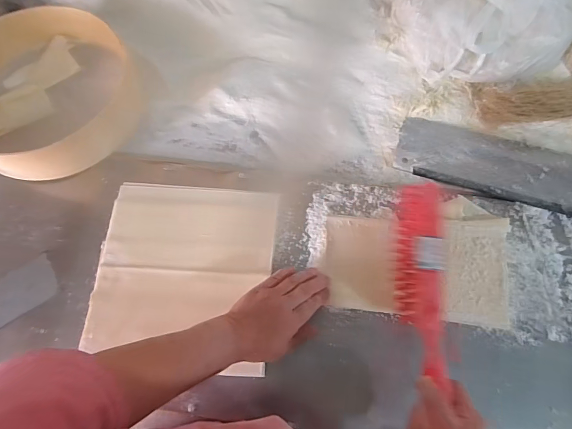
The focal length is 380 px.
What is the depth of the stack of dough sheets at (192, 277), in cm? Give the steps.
Edges: (98, 266), (271, 266)
Real size ≈ 24.7 cm
Apparent size = 271 − 98 = 173 px
Depth = focal length × real size / apparent size = 380 × 24.7 / 173 = 54.3 cm
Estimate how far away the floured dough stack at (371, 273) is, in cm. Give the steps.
Edges: (322, 270), (507, 273)
Real size ≈ 26.2 cm
Apparent size = √((507 − 322)² + (273 − 270)²) = 185 px
Depth = focal length × real size / apparent size = 380 × 26.2 / 185 = 53.8 cm
